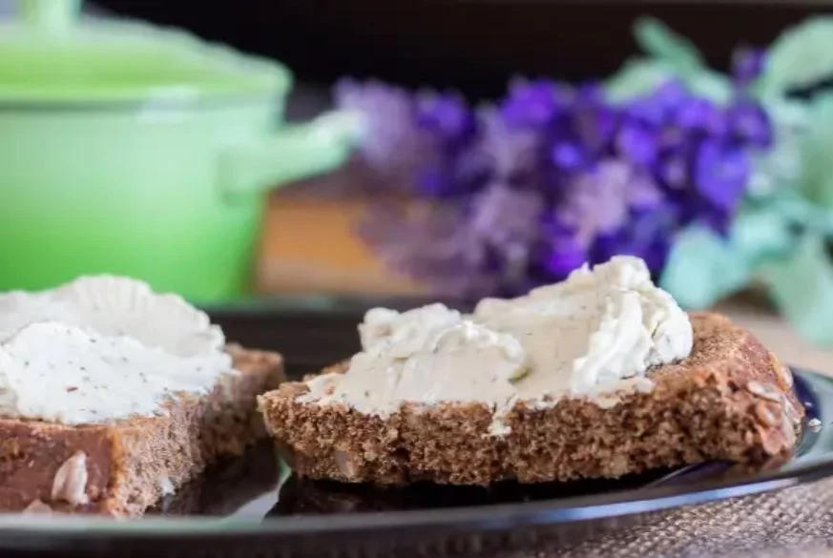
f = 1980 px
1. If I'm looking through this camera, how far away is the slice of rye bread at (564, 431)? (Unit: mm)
355 mm
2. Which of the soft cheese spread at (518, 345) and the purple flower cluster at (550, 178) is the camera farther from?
The purple flower cluster
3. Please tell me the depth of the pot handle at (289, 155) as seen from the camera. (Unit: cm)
48.6 cm
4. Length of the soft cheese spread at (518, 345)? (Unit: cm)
7.0 cm
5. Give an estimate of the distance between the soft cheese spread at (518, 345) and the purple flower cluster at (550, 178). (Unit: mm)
157 mm
